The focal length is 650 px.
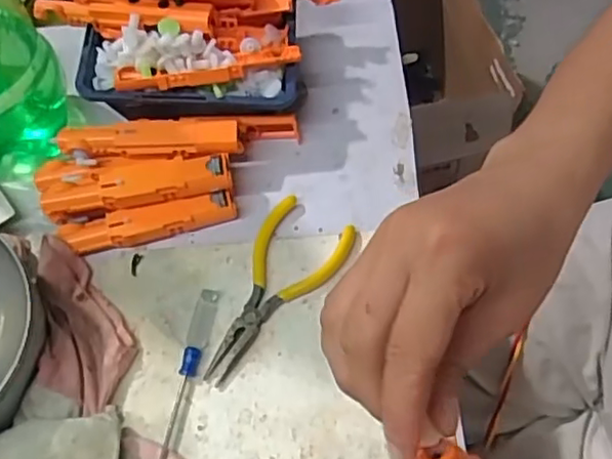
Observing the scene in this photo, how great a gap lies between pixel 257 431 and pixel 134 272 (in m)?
0.134

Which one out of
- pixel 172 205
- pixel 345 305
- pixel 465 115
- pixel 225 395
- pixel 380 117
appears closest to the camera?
pixel 345 305

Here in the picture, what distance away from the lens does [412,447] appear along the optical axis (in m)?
0.223

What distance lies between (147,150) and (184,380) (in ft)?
0.498

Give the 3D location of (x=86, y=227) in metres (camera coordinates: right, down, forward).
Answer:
(-0.143, -0.001, 0.428)

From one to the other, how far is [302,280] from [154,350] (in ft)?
0.331

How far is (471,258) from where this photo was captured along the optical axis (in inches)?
8.61

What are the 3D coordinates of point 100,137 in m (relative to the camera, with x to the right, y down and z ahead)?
(-0.135, -0.061, 0.433)

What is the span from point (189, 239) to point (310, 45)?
0.589ft

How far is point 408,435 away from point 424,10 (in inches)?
41.23

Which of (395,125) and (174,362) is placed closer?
(174,362)

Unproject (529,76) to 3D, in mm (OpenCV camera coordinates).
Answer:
(439, -301, 1263)

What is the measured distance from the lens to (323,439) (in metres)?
0.367

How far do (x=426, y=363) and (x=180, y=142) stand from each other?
0.262m

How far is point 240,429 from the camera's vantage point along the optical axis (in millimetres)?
375

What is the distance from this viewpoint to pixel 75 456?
0.354 meters

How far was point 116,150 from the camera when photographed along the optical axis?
1.418 feet

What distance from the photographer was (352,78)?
481 millimetres

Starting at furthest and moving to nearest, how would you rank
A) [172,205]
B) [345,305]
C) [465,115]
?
1. [465,115]
2. [172,205]
3. [345,305]

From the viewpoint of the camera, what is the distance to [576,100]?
0.313 meters

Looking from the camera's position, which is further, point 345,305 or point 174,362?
point 174,362

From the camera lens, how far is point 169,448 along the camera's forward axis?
37.3cm
